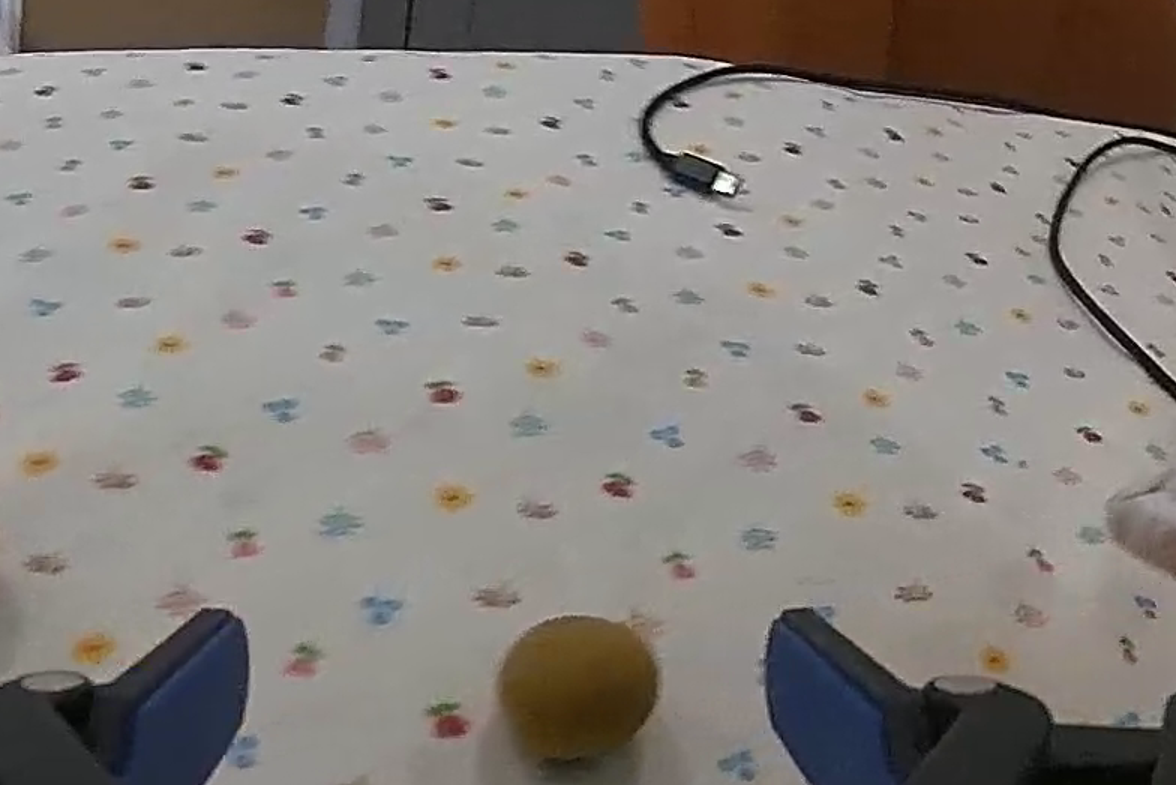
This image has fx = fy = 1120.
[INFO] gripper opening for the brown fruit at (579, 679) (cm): 2.7
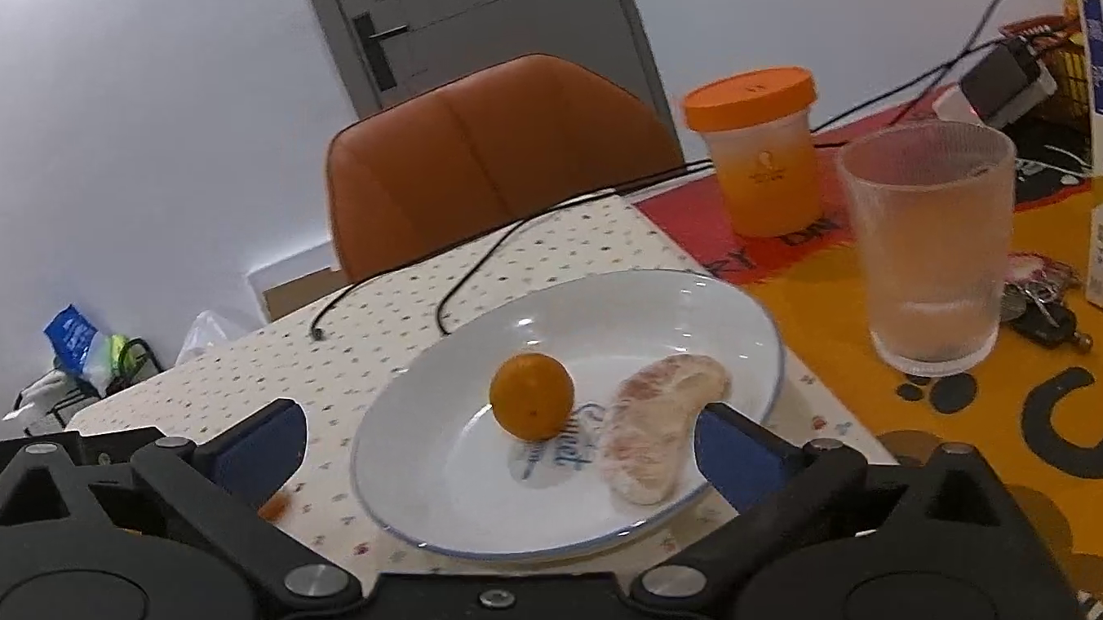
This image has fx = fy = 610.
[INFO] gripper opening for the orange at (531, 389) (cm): 4.0
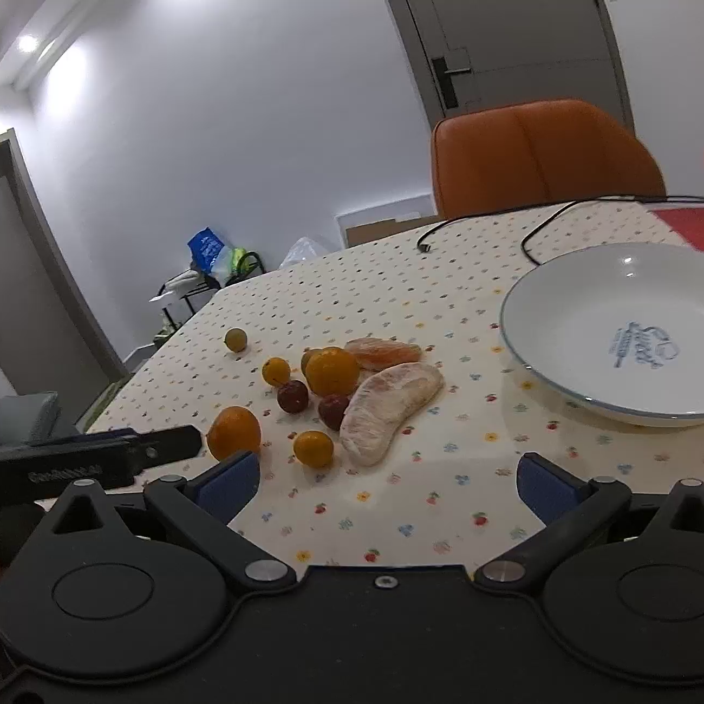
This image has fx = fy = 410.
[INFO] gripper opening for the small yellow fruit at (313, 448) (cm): 2.5
